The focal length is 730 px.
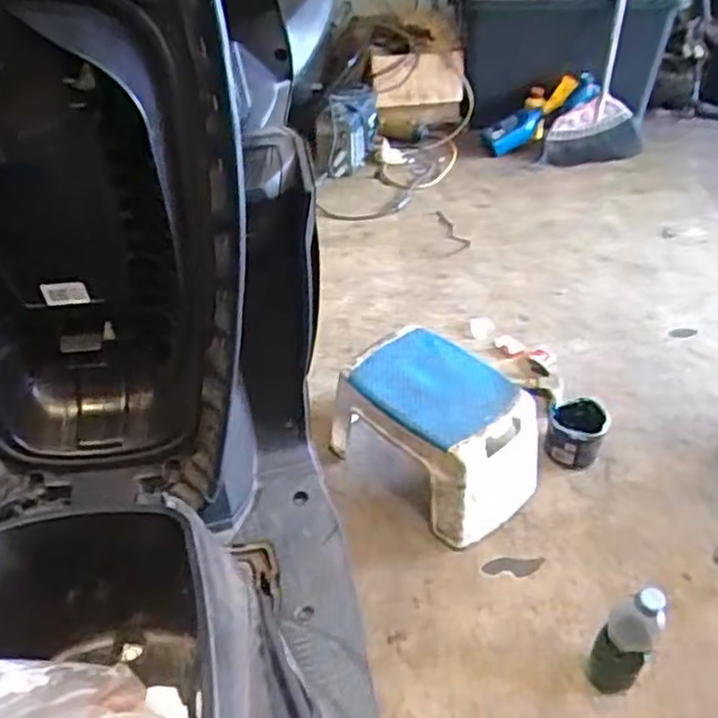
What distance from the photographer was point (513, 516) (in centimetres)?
131.1

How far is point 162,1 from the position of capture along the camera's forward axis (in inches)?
17.23

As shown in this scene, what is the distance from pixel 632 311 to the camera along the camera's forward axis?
1.692m

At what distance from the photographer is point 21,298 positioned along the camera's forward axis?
0.531 metres

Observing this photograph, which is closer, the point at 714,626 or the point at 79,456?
the point at 79,456

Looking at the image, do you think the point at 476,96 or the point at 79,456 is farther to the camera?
the point at 476,96

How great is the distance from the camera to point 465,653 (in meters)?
1.127

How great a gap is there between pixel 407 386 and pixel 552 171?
112.7cm

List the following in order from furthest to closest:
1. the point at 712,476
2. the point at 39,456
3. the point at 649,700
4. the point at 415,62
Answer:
1. the point at 415,62
2. the point at 712,476
3. the point at 649,700
4. the point at 39,456

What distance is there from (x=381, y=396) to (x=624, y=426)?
1.722 feet

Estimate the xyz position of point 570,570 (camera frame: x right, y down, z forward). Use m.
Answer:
(0.356, 0.356, 1.232)

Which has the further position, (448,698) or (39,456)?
(448,698)

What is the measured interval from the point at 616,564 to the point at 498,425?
1.081 feet

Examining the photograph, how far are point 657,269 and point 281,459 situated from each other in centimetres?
122.4

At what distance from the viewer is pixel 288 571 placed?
0.898 m

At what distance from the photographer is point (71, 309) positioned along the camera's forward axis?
544mm

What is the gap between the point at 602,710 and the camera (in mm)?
1060

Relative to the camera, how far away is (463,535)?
4.088 ft

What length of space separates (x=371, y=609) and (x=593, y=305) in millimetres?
888

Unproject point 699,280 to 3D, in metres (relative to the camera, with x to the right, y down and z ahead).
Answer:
(0.815, -0.188, 1.754)

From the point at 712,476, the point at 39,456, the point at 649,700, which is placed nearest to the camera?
the point at 39,456

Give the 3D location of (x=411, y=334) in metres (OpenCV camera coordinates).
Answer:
(0.096, -0.044, 1.324)

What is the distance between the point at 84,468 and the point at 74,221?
21.3 centimetres
